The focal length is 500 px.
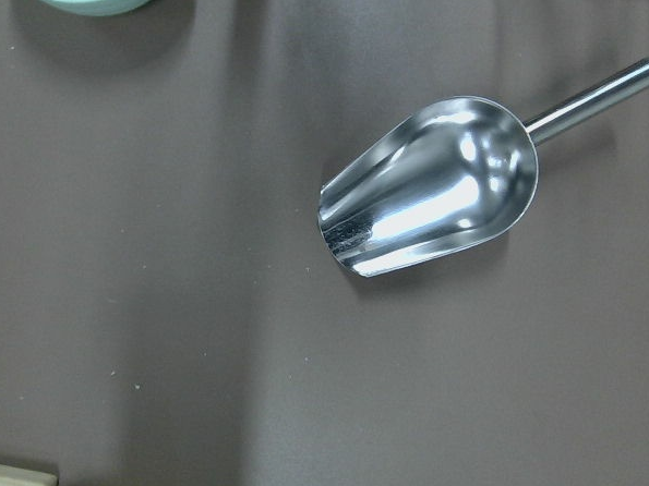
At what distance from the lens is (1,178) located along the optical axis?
0.357 metres

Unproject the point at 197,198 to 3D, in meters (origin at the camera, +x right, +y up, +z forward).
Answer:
(-0.090, 0.032, 0.360)

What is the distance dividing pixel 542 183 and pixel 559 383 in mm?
142

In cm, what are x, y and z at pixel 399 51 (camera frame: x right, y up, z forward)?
(5.6, 14.2, 37.3)

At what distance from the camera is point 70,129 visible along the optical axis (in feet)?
1.185

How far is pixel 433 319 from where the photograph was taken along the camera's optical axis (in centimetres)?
35.7

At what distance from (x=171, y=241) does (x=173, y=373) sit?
92 mm

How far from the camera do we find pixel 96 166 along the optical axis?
360mm

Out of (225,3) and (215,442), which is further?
(225,3)

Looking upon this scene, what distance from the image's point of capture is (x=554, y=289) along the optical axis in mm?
361

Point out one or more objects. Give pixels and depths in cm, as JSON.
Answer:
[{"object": "metal scoop", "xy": [430, 187], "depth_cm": 34.0}]

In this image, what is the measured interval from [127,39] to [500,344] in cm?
34.8

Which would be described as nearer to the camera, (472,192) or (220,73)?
(472,192)

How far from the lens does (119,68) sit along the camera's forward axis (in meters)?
0.366

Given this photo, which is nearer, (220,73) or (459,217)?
(459,217)

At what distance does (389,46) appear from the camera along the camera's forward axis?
1.223 feet

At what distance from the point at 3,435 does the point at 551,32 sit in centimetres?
48.6

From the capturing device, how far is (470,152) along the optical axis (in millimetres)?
338
